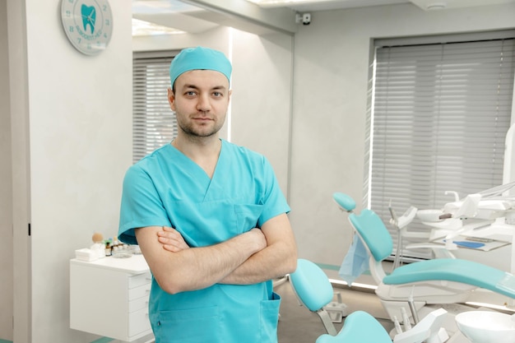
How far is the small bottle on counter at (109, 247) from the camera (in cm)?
308.3
